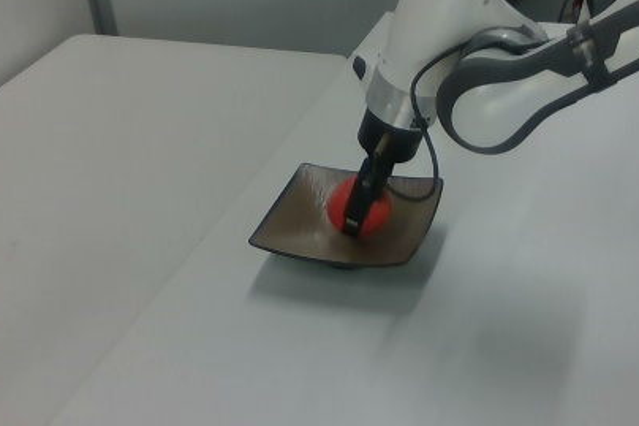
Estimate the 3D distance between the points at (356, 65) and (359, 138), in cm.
8.5
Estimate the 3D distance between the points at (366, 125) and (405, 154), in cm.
5.7
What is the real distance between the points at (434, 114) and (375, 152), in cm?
8.3
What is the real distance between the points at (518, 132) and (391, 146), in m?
0.195
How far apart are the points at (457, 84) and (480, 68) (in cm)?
2.7
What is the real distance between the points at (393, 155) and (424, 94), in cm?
9.3
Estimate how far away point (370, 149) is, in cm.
113.0
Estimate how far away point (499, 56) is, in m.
0.961
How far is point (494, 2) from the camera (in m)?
1.001
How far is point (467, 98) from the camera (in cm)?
95.0
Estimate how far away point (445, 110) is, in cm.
97.7
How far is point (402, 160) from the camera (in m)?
1.137
